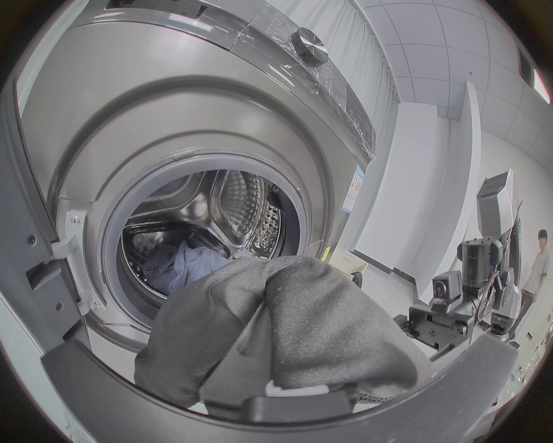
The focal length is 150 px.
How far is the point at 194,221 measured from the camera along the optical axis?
0.41 metres

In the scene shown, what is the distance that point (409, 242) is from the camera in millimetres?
1772

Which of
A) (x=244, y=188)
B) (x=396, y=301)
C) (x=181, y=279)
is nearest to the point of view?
(x=181, y=279)

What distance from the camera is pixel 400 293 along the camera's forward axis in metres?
1.30

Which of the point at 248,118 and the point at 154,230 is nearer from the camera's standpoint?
the point at 248,118

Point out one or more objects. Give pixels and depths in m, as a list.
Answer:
- blue clothes (179, 264): 0.319 m

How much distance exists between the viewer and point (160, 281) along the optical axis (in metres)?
0.28

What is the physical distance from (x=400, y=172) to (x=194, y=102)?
268.0 cm

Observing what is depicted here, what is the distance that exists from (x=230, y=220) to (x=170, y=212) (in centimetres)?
19.4

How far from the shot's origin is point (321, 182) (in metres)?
0.25

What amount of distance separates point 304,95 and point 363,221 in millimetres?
2349

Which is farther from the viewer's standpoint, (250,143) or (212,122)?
(250,143)

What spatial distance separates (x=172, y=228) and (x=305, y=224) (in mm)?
379

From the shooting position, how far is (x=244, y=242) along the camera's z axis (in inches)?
22.74

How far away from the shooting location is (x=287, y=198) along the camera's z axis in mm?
224

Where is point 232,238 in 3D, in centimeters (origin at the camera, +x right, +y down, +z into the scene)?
(-15.8, 6.3, 53.1)

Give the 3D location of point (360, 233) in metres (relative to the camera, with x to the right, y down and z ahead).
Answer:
(1.314, 0.191, 2.138)

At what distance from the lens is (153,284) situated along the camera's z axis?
27.6 centimetres
